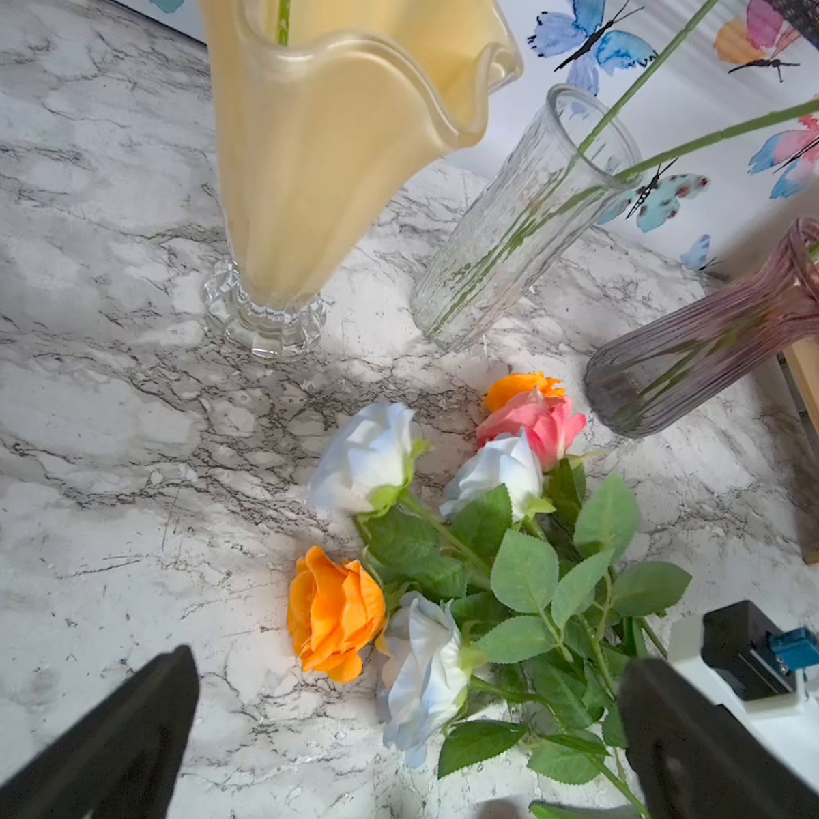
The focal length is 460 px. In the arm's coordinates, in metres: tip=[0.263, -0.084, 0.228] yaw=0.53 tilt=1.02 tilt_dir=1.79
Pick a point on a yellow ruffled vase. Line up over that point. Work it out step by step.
Yellow ruffled vase: pixel (339, 109)
Going straight down, the gripper lands at: (243, 673)
Error right in the image ≈ -0.025 m (measured parallel to the ground, though from here the point appears right of the landing spot)
Error up in the image ≈ 0.173 m
Image right, in the arm's axes = (cos(yaw), sin(yaw)) = (cos(0.53), sin(0.53)) = (0.863, 0.506)
Image up, in the arm's axes = (-sin(yaw), cos(yaw)) = (-0.506, 0.863)
Move = error right × image right + error up × image up = -0.025 × (0.863, 0.506) + 0.173 × (-0.506, 0.863) = (-0.109, 0.137) m
New position = tip + move = (0.263, -0.084) + (-0.109, 0.137) = (0.154, 0.053) m
Distance to move = √((-0.109)² + 0.137²) = 0.175 m
Lined up to begin with (within 0.02 m)? 0.175 ≥ 0.02, so no
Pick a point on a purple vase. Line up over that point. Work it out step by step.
Purple vase: pixel (657, 370)
Going straight down, the gripper lands at: (243, 673)
Error right in the image ≈ 0.316 m
Error up in the image ≈ 0.229 m
Image right, in the arm's axes = (cos(yaw), sin(yaw)) = (cos(0.53), sin(0.53)) = (0.863, 0.506)
Image up, in the arm's axes = (-sin(yaw), cos(yaw)) = (-0.506, 0.863)
Move = error right × image right + error up × image up = 0.316 × (0.863, 0.506) + 0.229 × (-0.506, 0.863) = (0.157, 0.358) m
New position = tip + move = (0.263, -0.084) + (0.157, 0.358) = (0.420, 0.274) m
Distance to move = √(0.157² + 0.358²) = 0.391 m
Lined up to begin with (within 0.02 m)? 0.391 ≥ 0.02, so no
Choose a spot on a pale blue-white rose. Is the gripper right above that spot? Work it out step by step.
Pale blue-white rose: pixel (425, 680)
Going straight down, the gripper lands at: (243, 673)
Error right in the image ≈ 0.089 m
Error up in the image ≈ -0.003 m
Image right, in the arm's axes = (cos(yaw), sin(yaw)) = (cos(0.53), sin(0.53)) = (0.863, 0.506)
Image up, in the arm's axes = (-sin(yaw), cos(yaw)) = (-0.506, 0.863)
Move = error right × image right + error up × image up = 0.089 × (0.863, 0.506) + (-0.003) × (-0.506, 0.863) = (0.078, 0.042) m
New position = tip + move = (0.263, -0.084) + (0.078, 0.042) = (0.341, -0.042) m
Distance to move = √(0.078² + 0.042²) = 0.089 m
Lined up (within 0.02 m)? 0.089 ≥ 0.02, so no
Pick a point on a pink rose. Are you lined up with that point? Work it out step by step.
Pink rose: pixel (544, 416)
Going straight down, the gripper lands at: (243, 673)
Error right in the image ≈ 0.174 m
Error up in the image ≈ 0.155 m
Image right, in the arm's axes = (cos(yaw), sin(yaw)) = (cos(0.53), sin(0.53)) = (0.863, 0.506)
Image up, in the arm's axes = (-sin(yaw), cos(yaw)) = (-0.506, 0.863)
Move = error right × image right + error up × image up = 0.174 × (0.863, 0.506) + 0.155 × (-0.506, 0.863) = (0.072, 0.222) m
New position = tip + move = (0.263, -0.084) + (0.072, 0.222) = (0.335, 0.138) m
Distance to move = √(0.072² + 0.222²) = 0.233 m
Lined up (within 0.02 m)? 0.233 ≥ 0.02, so no
